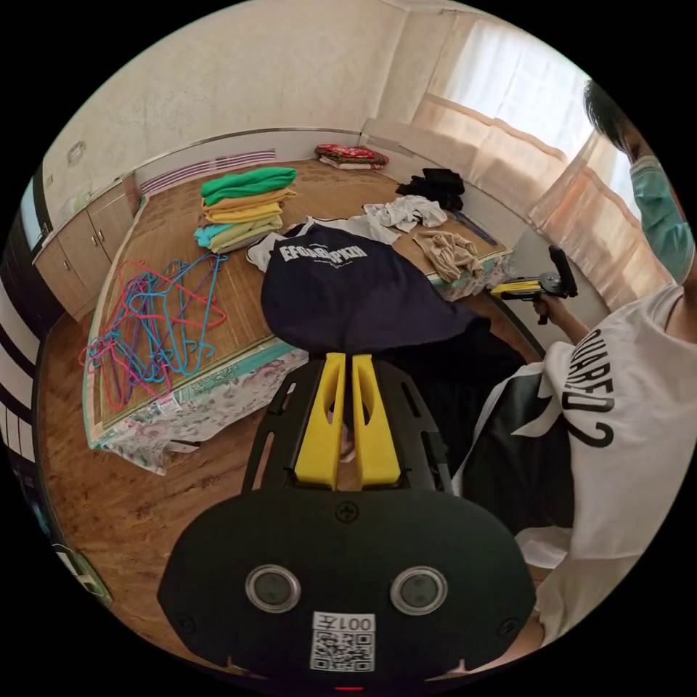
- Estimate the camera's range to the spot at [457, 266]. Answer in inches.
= 30.3
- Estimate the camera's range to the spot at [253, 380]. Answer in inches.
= 18.0
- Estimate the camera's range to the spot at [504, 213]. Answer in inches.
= 39.4
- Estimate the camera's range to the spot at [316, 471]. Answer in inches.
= 2.4
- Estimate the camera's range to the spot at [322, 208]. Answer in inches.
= 32.8
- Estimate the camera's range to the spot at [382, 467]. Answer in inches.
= 2.5
